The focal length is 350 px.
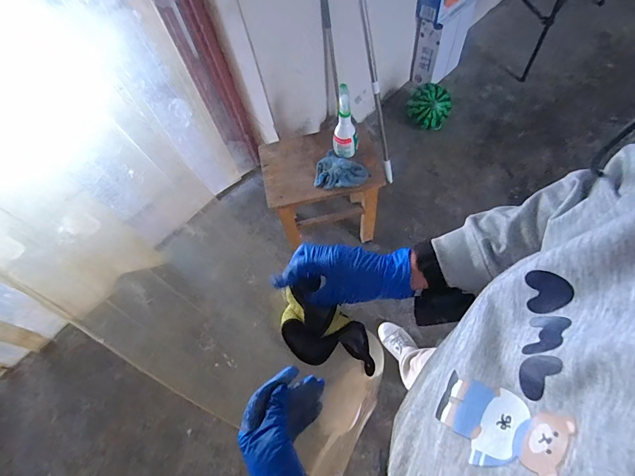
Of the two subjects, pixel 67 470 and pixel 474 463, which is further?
pixel 67 470

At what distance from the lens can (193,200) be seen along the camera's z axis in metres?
1.495

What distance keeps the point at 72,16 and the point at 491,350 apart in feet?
3.918

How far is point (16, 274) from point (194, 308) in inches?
22.23

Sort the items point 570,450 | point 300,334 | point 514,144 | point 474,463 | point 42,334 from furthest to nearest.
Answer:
point 514,144, point 42,334, point 300,334, point 474,463, point 570,450

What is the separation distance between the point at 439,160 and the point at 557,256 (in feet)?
4.758

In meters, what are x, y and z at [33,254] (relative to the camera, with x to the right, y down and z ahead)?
(-0.897, 0.052, 1.119)

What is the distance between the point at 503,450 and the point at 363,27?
150.7cm

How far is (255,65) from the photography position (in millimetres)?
1141

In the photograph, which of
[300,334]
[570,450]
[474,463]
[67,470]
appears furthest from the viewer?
[67,470]

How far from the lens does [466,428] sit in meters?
0.205

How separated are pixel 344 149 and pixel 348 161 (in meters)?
0.037

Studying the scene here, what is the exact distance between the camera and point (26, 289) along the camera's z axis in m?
1.157

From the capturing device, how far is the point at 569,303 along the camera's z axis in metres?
0.200

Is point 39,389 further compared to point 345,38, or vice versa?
point 345,38

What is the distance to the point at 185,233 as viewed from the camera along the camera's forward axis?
4.510ft

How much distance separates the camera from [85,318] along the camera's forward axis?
1.311 metres

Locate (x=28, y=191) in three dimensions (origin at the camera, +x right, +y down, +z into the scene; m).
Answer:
(-0.821, -0.133, 1.006)

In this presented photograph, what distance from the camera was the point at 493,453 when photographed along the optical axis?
0.618 feet

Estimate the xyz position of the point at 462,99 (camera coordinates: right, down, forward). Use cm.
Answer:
(68.8, -65.7, 167.8)

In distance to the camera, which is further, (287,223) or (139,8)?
(287,223)

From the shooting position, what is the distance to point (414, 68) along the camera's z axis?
5.574 ft

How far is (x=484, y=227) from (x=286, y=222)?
1138 millimetres
